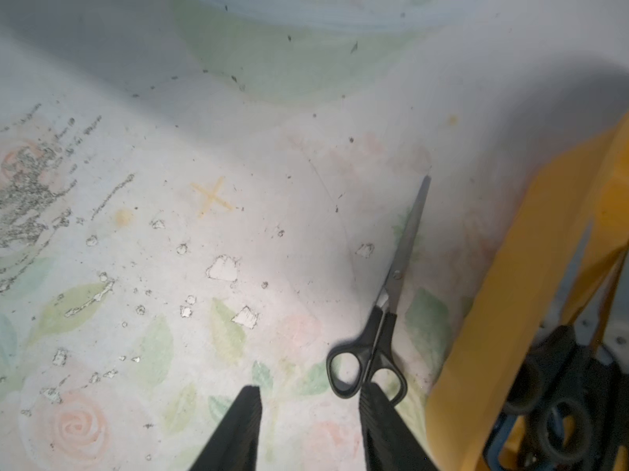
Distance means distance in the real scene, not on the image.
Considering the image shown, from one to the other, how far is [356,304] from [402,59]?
170 mm

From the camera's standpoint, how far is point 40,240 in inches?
7.09

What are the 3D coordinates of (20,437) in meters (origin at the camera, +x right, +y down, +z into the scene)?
(-0.205, 0.131, 0.171)

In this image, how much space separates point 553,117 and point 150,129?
292mm

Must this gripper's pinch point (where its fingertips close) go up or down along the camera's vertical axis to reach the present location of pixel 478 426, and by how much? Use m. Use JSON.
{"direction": "down", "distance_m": 0.028}

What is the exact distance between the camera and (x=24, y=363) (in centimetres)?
17.4

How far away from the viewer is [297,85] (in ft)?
0.64

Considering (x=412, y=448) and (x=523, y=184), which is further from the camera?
(x=523, y=184)

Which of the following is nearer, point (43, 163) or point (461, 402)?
point (461, 402)

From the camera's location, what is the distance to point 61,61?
190 mm

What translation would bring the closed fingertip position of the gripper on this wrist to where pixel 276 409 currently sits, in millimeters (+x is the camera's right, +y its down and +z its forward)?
(-23, 59, 85)

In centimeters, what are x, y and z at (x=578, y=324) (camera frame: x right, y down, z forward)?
(17.0, 5.4, 17.7)

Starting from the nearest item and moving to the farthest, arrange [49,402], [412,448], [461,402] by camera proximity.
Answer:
1. [412,448]
2. [461,402]
3. [49,402]

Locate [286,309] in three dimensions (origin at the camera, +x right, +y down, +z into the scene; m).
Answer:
(-0.020, 0.049, 0.184)

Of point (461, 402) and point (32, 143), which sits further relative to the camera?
point (32, 143)

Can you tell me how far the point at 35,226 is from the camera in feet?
0.59

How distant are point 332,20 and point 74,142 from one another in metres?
0.21

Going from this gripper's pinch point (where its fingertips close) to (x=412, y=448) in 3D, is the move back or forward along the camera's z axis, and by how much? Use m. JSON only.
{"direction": "back", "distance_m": 0.031}

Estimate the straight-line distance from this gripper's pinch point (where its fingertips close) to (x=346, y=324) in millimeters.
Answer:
95

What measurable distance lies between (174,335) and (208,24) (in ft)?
0.70

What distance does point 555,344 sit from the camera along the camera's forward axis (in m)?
0.17

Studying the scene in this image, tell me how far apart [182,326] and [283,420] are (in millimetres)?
93

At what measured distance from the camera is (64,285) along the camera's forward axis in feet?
0.59

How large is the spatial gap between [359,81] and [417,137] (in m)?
0.06

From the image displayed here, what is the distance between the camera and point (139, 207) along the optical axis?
0.18 metres

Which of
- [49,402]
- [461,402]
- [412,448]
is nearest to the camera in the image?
[412,448]

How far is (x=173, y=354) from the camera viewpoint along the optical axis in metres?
0.18
